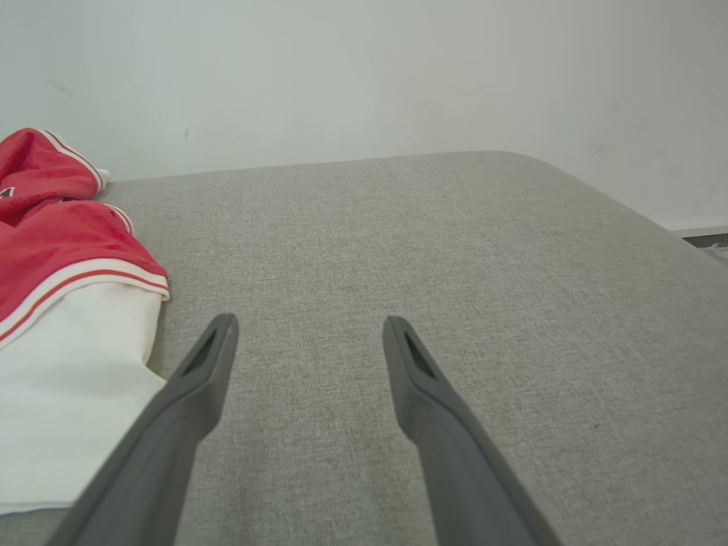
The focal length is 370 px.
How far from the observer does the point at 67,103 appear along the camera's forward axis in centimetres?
48.1

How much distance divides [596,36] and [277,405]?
743 mm

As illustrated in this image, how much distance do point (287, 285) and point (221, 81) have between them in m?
0.446

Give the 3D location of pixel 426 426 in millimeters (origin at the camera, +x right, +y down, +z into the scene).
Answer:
(13, 33, 83)

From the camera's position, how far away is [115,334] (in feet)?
0.504

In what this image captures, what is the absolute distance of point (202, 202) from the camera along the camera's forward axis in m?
0.308

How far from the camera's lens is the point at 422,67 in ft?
1.901

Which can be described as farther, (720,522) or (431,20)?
(431,20)

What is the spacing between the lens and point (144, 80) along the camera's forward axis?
49.3 centimetres

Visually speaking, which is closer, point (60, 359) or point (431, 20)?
point (60, 359)

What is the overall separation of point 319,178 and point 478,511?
0.336 meters

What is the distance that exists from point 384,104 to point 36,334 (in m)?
0.564

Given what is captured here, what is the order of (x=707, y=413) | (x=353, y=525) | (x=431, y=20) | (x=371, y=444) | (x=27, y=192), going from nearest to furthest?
(x=353, y=525) < (x=371, y=444) < (x=707, y=413) < (x=27, y=192) < (x=431, y=20)

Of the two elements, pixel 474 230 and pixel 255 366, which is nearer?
pixel 255 366

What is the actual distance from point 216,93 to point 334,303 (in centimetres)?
46.9

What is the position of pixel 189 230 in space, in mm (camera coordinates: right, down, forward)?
(-130, -32, 266)

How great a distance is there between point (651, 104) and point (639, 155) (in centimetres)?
9.9

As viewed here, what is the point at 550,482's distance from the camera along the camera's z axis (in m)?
0.152

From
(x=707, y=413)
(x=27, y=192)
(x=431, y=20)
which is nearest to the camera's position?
(x=707, y=413)

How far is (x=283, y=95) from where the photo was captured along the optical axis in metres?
0.553

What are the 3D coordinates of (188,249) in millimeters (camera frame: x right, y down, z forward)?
(-120, -16, 244)

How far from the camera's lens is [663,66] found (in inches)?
26.68

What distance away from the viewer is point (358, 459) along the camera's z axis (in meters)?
0.150
